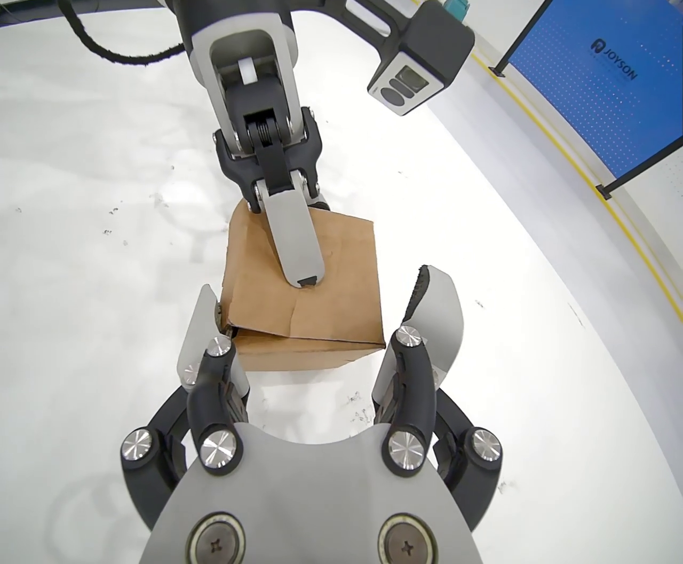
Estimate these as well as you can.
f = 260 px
Input: Measure how far the spot at pixel 164,383 and the spot at pixel 331,137 are from each other. Answer in mm.
Output: ~298 mm
Input: From this vantage point, how far off is the spot at pixel 554,258 (mm)?
Output: ~1322 mm
Input: Could you tell me how far apart the spot at pixel 351,123 and the spot at pixel 602,134 really are (mm)?
Output: ~2500 mm
Input: How far away does the spot at pixel 540,62 sit from the point where this was shot (mm)?
Output: ~1781 mm
Input: how far away is the spot at pixel 331,137 from the camera in this shot
Answer in mm.
Output: ~312 mm
Input: between the spot at pixel 164,383 and the spot at pixel 351,123 which is further from camera
Output: the spot at pixel 351,123
Input: From the camera's point of view, which is nearer: the spot at pixel 65,316 or the spot at pixel 602,134?
Output: the spot at pixel 65,316
